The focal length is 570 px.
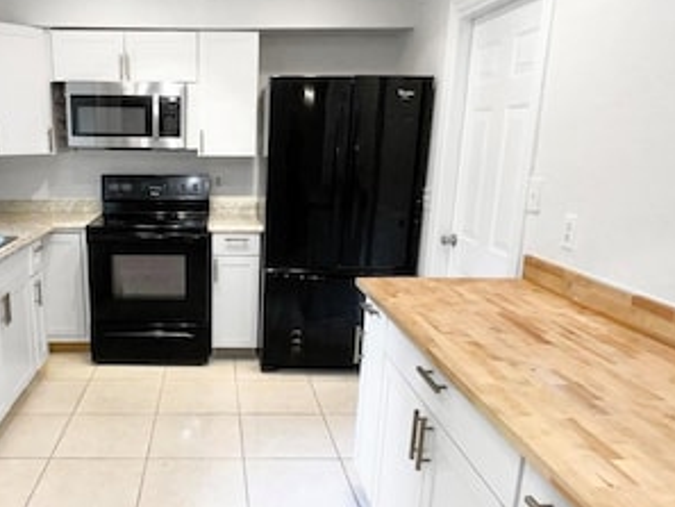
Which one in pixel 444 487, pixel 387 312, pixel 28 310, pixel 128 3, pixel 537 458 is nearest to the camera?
pixel 537 458

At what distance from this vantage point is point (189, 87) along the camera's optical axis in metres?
3.52

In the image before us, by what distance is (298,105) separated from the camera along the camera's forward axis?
3.24m

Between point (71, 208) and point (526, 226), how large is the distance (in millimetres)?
2921

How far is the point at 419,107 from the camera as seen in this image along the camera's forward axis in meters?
3.37

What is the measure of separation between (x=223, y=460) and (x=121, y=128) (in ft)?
7.04

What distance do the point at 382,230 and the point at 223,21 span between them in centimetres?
162

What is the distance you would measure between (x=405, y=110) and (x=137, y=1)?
1755 millimetres

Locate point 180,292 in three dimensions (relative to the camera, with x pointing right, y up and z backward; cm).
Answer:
(-101, -25, -343)

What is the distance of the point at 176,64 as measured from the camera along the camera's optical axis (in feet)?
11.4

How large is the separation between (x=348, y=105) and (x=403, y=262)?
0.96 metres

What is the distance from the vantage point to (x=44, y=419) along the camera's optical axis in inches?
104

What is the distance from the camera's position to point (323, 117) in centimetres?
327

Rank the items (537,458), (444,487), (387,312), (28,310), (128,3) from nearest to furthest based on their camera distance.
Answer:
(537,458)
(444,487)
(387,312)
(28,310)
(128,3)

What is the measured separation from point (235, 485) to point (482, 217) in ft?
5.53

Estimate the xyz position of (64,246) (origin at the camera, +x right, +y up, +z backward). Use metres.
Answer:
(-1.74, 0.04, -3.32)

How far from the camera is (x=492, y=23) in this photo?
2.94 m

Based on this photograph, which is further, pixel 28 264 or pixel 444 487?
pixel 28 264

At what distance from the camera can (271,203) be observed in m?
3.32

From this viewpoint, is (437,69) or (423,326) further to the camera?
(437,69)

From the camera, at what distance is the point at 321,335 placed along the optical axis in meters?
3.54

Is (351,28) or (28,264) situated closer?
(28,264)

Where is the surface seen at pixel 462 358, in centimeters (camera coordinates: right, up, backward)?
(28, -26, -147)
